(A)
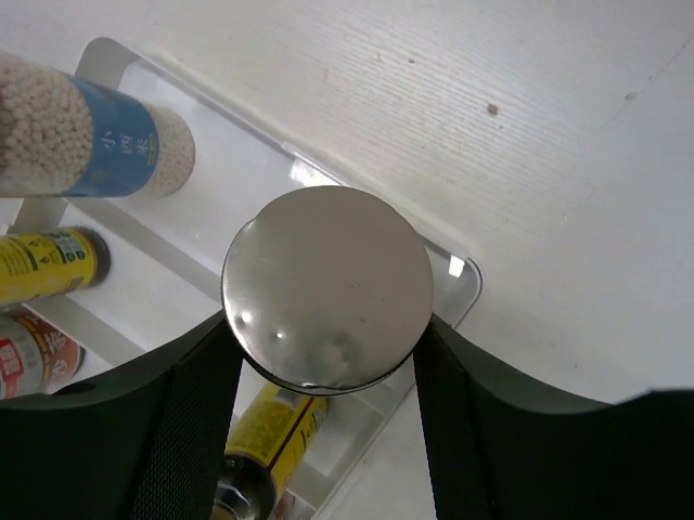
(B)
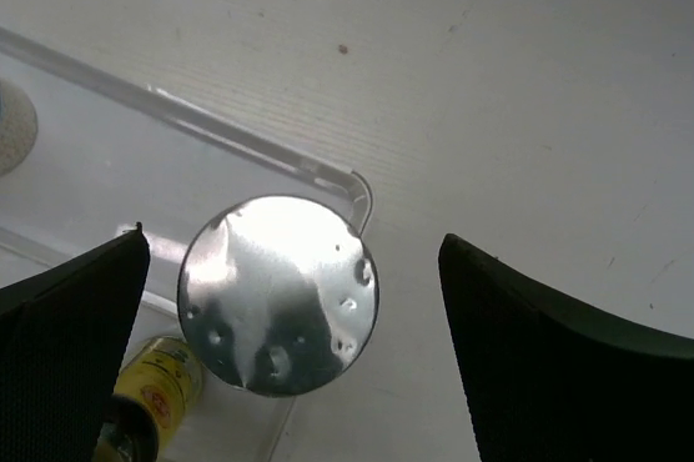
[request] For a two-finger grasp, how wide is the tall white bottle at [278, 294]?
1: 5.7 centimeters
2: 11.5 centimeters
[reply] 1: 5.7 centimeters
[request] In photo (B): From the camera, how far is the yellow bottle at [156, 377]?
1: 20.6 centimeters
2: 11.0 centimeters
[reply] 1: 20.6 centimeters
